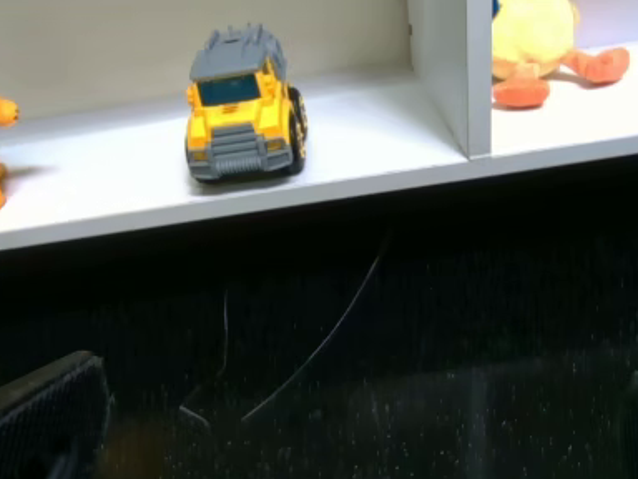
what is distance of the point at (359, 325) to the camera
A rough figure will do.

approximately 0.33 m

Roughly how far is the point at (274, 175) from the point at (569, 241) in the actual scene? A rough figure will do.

approximately 0.21 m

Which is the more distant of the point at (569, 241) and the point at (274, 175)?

the point at (569, 241)

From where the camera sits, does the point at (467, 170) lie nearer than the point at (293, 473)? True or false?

false

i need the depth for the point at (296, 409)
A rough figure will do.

approximately 0.29 m

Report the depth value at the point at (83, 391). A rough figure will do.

approximately 0.09 m

